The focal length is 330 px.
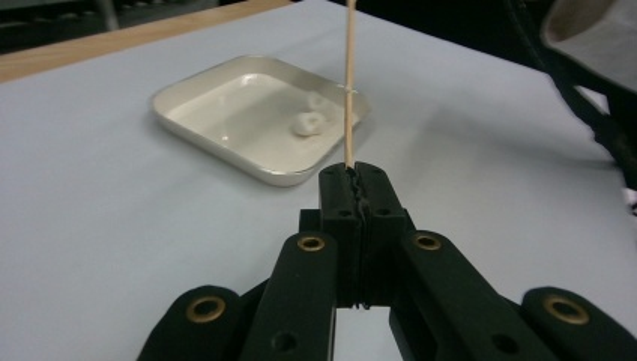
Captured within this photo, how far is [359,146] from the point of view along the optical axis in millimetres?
287

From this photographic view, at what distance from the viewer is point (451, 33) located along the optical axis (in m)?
0.65

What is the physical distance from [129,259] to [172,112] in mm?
144

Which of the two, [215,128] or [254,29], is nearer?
[215,128]

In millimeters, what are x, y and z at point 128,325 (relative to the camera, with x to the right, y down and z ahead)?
(-91, 69, 154)

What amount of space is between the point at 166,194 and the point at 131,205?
0.83 inches

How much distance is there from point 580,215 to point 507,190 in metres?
0.06

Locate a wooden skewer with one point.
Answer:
(349, 91)

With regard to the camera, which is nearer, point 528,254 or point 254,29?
point 528,254

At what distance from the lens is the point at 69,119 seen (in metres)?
0.26

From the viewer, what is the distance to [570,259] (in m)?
0.23

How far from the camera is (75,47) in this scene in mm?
380

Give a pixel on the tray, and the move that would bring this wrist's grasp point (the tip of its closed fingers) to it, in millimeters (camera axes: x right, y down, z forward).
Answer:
(197, 89), offset (-121, -91, 185)

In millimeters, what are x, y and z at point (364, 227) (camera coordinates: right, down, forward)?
(11, 11, 80)

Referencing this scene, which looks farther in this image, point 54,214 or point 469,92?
point 469,92

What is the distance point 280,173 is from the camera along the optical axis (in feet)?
0.72

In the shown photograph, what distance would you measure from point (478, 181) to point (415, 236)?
234mm

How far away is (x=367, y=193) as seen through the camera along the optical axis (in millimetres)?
86

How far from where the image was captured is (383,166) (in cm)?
27.2
